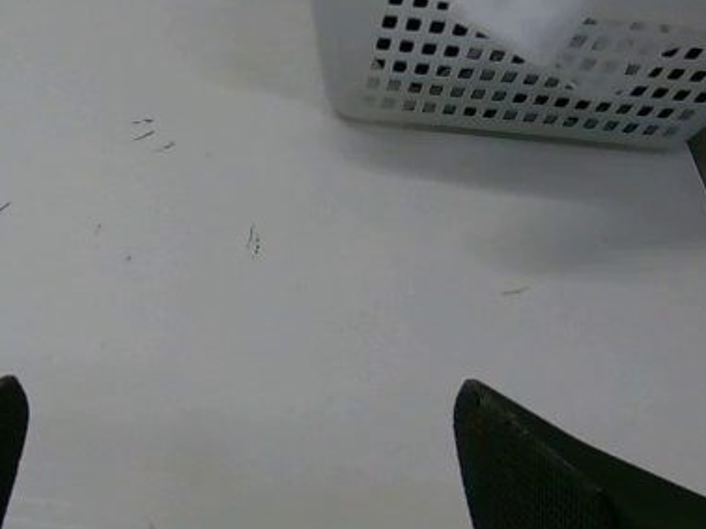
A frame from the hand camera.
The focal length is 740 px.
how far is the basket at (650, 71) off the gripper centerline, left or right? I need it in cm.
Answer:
18.0 cm right.
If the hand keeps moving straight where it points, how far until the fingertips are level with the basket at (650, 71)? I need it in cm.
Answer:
About 21.5 cm along the axis.
